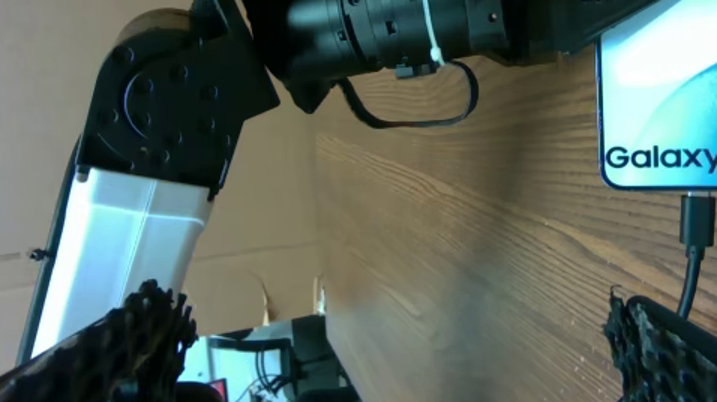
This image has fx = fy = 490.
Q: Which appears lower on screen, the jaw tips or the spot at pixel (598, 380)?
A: the spot at pixel (598, 380)
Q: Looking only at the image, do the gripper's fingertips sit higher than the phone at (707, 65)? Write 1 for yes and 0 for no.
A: 0
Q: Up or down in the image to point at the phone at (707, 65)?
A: up
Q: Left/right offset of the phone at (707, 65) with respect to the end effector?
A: 11.7 centimetres right
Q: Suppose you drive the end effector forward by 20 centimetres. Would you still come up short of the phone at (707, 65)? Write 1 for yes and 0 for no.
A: 0
